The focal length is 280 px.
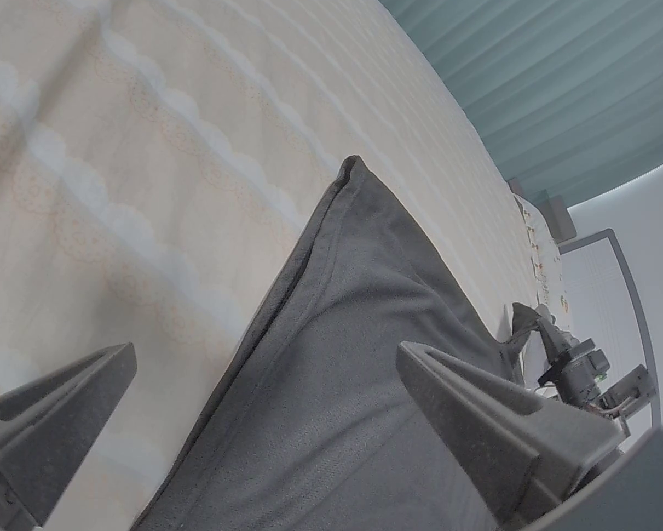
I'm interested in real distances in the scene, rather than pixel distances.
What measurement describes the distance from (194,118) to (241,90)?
55 mm

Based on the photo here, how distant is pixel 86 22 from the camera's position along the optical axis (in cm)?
8.6

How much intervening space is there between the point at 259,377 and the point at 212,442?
37 millimetres

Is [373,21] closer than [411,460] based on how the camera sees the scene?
No

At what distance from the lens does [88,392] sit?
57 mm

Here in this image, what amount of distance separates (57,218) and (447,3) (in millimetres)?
1617

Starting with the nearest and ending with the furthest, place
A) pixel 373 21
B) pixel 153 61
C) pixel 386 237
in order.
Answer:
1. pixel 153 61
2. pixel 386 237
3. pixel 373 21

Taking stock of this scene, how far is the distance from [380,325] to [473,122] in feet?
5.311

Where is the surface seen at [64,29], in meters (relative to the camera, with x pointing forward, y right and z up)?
(0.076, -0.141, 0.126)

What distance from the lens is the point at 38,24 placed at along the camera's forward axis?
0.209 ft

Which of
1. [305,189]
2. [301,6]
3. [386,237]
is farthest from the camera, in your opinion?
[301,6]

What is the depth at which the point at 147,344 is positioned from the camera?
10.3 cm

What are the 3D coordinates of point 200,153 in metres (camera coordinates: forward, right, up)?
(0.138, -0.072, 0.061)

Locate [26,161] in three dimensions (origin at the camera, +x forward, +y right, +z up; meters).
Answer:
(0.069, -0.123, 0.038)

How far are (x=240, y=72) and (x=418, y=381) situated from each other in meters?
0.223

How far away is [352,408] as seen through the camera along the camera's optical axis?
17.7 cm

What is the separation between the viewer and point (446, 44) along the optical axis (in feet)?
3.685

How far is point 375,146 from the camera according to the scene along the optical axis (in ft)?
0.998

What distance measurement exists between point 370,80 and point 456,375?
0.418m

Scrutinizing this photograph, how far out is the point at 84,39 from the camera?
0.282 feet

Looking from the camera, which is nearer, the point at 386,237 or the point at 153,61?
the point at 153,61

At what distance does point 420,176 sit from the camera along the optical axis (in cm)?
38.1

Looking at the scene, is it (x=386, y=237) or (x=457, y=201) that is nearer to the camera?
(x=386, y=237)
